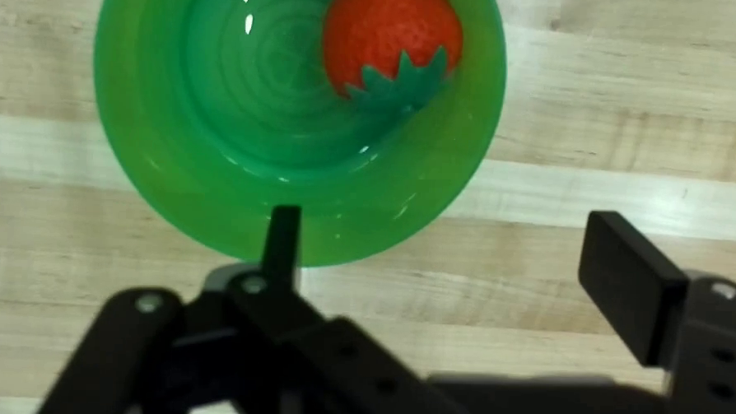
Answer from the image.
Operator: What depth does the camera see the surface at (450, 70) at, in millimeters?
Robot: The surface at (450, 70) is at a depth of 199 millimeters.
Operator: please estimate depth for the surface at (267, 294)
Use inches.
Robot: The estimated depth of the surface at (267, 294) from the camera is 4.5 inches.
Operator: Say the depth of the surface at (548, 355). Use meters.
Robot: From where the picture was taken, the surface at (548, 355) is about 0.293 meters away.
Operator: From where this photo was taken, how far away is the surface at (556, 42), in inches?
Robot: Relative to the camera, the surface at (556, 42) sits at a depth of 8.9 inches.
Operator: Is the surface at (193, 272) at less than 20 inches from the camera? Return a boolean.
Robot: true
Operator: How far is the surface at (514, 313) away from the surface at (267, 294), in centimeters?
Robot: distance from the surface at (514, 313) to the surface at (267, 294) is roughly 18.9 centimeters
